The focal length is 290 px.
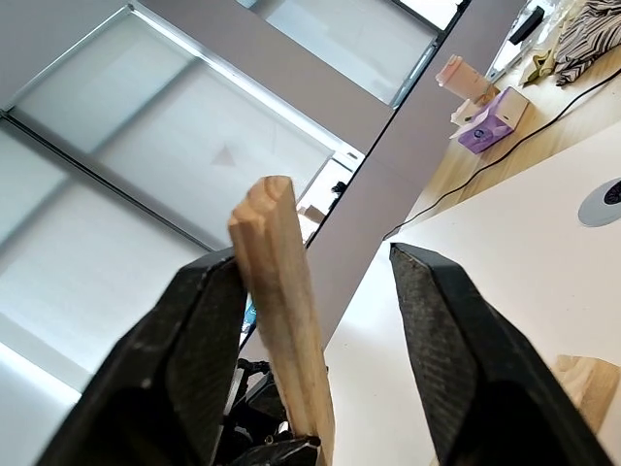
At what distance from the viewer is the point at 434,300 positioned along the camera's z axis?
0.067 metres

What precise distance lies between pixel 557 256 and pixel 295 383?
1.088ft

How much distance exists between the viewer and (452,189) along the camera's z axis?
0.751 m

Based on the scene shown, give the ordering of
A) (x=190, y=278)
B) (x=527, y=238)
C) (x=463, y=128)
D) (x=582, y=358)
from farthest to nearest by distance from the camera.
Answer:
(x=463, y=128) → (x=527, y=238) → (x=582, y=358) → (x=190, y=278)

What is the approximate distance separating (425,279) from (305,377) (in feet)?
0.204

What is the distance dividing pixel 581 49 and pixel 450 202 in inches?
13.74

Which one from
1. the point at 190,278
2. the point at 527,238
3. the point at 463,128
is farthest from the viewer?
the point at 463,128

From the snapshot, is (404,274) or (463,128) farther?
(463,128)

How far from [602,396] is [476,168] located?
1.947 feet

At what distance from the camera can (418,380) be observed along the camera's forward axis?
3.06 inches

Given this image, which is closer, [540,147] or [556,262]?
[556,262]

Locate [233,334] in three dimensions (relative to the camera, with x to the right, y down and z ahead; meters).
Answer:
(-0.023, 0.025, 0.081)

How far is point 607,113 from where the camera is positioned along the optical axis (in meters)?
0.392

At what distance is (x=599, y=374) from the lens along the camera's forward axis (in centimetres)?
20.6

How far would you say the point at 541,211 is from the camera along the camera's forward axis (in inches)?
14.76

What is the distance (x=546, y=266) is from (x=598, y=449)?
13.51 inches

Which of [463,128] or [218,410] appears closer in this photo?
[218,410]

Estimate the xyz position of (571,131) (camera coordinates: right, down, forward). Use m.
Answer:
(0.387, -0.169, 0.446)

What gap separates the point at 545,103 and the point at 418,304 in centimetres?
71.0

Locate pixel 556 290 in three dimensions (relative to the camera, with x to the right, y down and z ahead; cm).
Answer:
(23.4, 4.7, 28.8)

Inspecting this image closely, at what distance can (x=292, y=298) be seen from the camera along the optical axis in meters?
0.088

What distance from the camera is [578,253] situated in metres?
0.288

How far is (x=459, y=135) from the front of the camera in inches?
29.11
